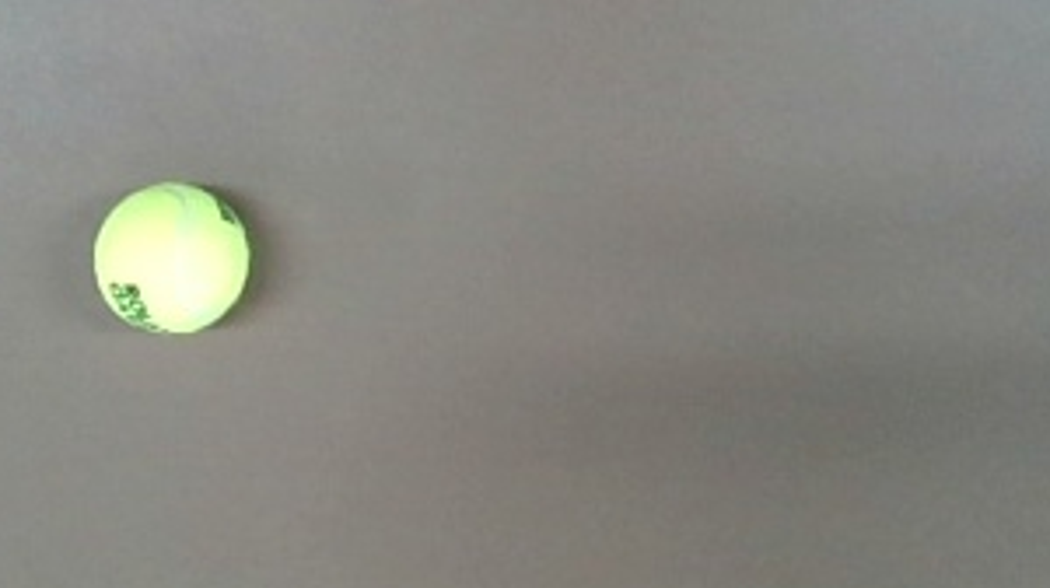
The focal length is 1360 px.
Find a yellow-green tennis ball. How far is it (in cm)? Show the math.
Position in the image: (169, 250)
Endpoints: (96, 257), (246, 257)
Size in the image = 246 − 96 = 150 px
True size ≈ 6.6 cm
Depth = focal length × true size ÷ size in the image = 1360 × 6.6 ÷ 150 = 59.8 cm
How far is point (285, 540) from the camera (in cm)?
65.7
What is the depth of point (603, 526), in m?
0.658
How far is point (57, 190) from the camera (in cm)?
64.4
